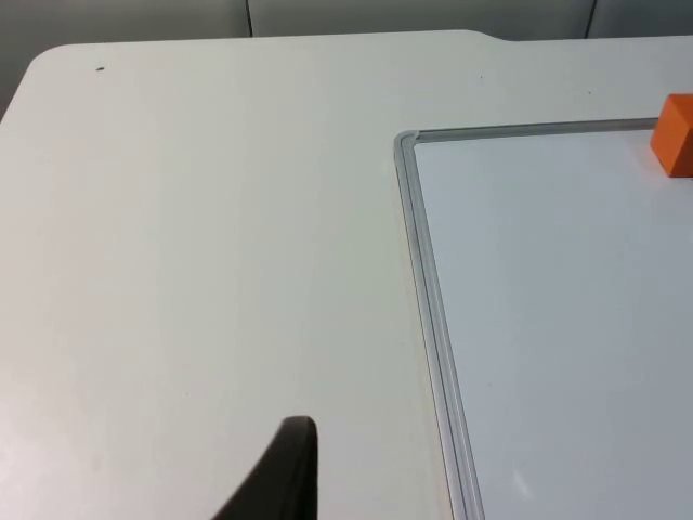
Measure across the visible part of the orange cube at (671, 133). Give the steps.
Real size: about 6.6 cm
Edge pixels: (671, 94), (671, 176)
Size in pixels = 176 - 94 = 82 px
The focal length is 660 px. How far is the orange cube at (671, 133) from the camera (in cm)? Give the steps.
Depth = focal length * real size / size in pixels = 660 * 6.6 / 82 = 53.1 cm
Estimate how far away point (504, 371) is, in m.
0.441
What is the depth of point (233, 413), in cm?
41.8
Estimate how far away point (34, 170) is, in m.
0.580
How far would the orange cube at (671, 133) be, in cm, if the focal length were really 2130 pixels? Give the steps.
Depth = focal length * real size / size in pixels = 2130 * 6.6 / 82 = 171.4 cm
